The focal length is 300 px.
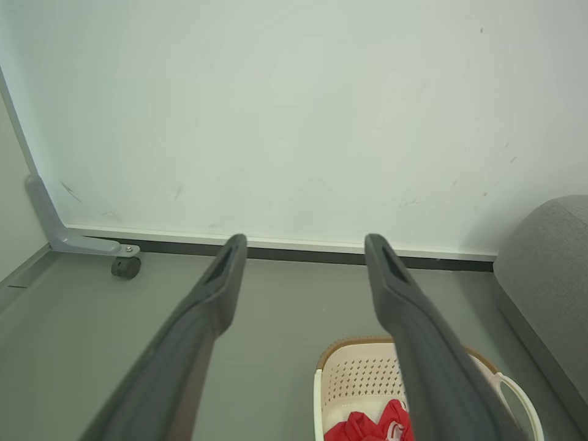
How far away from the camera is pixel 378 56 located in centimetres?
56.8

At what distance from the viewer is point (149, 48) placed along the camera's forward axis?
1.835 feet

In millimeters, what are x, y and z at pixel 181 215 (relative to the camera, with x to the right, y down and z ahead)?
(-274, -12, 739)

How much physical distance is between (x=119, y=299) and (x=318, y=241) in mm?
488

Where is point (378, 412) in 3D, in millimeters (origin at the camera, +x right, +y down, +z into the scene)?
(153, 348, 504)

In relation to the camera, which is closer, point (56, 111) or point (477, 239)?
point (56, 111)

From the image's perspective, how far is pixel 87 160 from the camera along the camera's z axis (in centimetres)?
66.5

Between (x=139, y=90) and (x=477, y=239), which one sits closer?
(x=139, y=90)

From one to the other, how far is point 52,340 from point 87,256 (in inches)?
9.66

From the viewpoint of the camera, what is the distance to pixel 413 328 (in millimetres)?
74

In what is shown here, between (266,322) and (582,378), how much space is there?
0.586 meters

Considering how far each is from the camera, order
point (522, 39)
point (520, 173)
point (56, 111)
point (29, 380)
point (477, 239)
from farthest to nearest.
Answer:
1. point (477, 239)
2. point (520, 173)
3. point (56, 111)
4. point (522, 39)
5. point (29, 380)

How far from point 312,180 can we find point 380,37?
31.1 centimetres

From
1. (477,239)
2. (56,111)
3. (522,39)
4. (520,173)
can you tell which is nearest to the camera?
(522,39)

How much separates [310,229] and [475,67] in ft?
1.623

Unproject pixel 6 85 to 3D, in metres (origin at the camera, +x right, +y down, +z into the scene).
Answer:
(-0.532, -0.251, 0.543)

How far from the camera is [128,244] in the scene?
2.508ft

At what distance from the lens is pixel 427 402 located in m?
0.059

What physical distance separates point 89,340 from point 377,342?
0.549 metres

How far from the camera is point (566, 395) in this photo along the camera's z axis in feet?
1.570

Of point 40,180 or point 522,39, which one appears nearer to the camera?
point 522,39

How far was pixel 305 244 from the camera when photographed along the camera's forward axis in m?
0.776

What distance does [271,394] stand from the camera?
51.5cm
